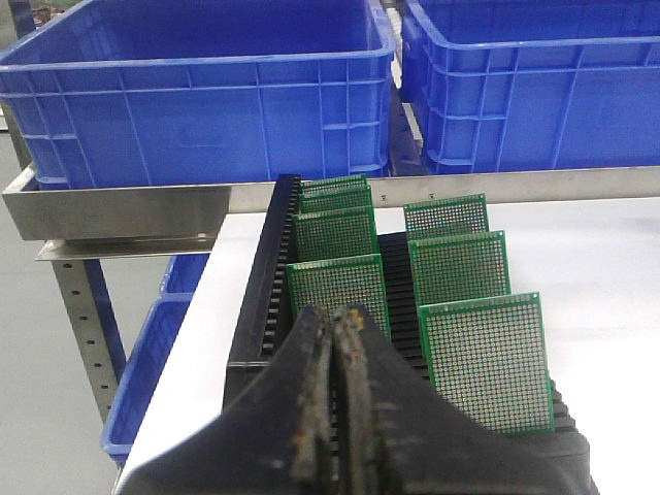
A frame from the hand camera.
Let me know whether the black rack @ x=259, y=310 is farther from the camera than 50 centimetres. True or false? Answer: False.
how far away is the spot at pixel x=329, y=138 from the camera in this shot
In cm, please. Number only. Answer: 56.3
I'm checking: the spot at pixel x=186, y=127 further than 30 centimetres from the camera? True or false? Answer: True.
